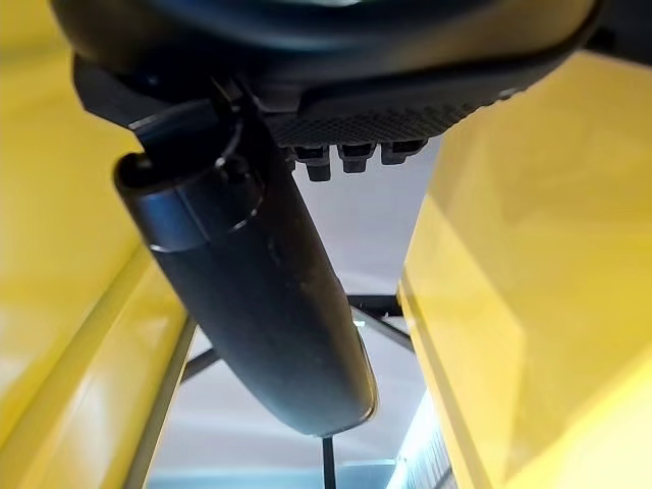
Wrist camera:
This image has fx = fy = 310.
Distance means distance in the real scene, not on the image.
[INFO] straight-line distance point [248, 25] to point [404, 43]: 2.2 cm
[INFO] distance from camera to point [329, 357]: 7.3 cm
[INFO] depth to point [475, 68]: 4.9 cm
[INFO] deeper object, point [335, 377] vs point [303, 95]: point [335, 377]
[INFO] point [475, 68] → point [335, 377] length: 6.9 cm
